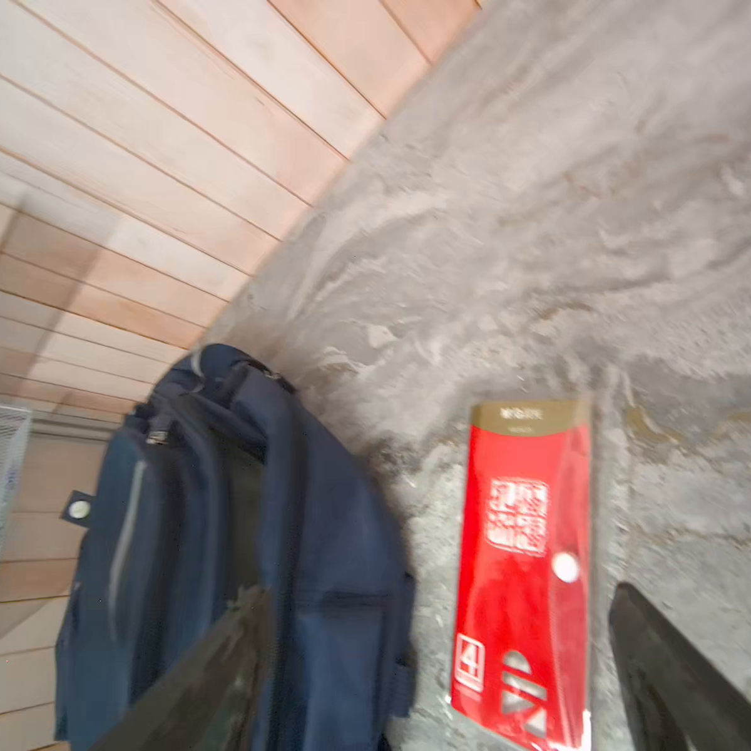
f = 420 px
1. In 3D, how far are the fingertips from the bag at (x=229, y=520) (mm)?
Approx. 205mm.
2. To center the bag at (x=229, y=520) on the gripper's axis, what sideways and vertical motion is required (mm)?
Left: 123mm, then down: 104mm.
